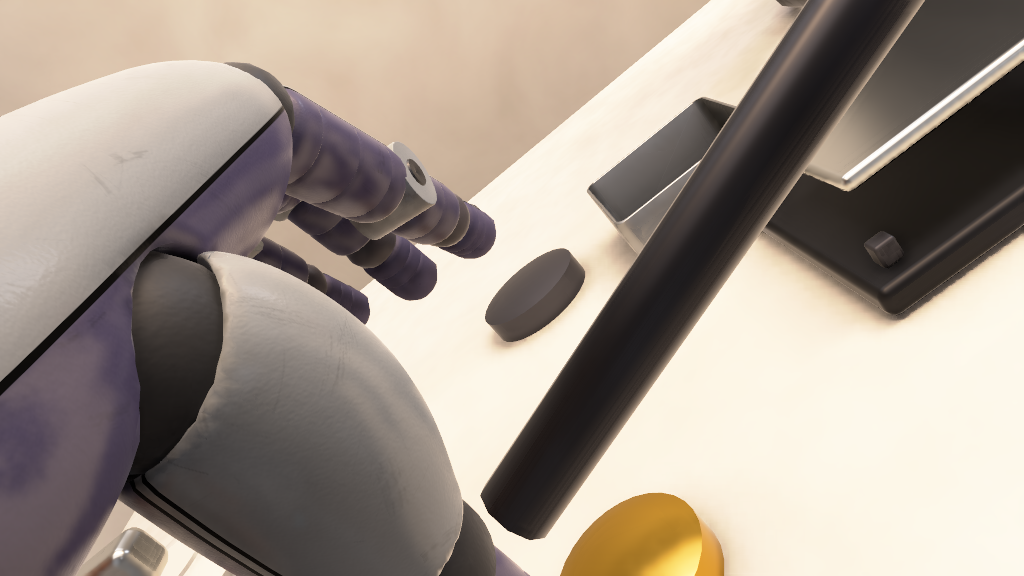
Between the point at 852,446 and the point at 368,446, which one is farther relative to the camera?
the point at 852,446

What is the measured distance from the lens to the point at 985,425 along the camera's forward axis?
29.7 centimetres

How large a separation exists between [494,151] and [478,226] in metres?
1.920

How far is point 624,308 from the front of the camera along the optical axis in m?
0.184

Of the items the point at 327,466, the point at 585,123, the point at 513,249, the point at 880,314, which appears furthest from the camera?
the point at 585,123

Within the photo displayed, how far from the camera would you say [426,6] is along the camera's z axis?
1950 mm

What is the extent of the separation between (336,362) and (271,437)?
0.43 inches

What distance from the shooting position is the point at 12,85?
6.296 ft

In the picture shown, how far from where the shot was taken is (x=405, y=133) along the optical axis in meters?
2.055

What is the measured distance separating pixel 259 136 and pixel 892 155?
339mm

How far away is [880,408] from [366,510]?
0.311 meters

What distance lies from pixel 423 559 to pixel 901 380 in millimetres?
310

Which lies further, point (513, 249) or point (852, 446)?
point (513, 249)

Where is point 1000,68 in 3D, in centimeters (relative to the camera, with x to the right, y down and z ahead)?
(23.0, -10.3, 35.4)

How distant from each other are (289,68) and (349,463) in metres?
2.054

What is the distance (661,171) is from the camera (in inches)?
26.64

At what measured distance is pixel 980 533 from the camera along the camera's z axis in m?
0.266

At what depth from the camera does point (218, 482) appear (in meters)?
0.079

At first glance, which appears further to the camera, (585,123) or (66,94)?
(585,123)

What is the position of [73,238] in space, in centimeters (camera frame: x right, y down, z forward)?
(-4.1, -0.5, 7.0)

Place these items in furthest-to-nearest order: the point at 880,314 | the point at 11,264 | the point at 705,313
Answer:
the point at 705,313 → the point at 880,314 → the point at 11,264

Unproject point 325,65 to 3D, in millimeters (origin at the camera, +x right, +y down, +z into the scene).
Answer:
(-490, -584, 1975)

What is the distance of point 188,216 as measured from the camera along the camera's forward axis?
87 mm
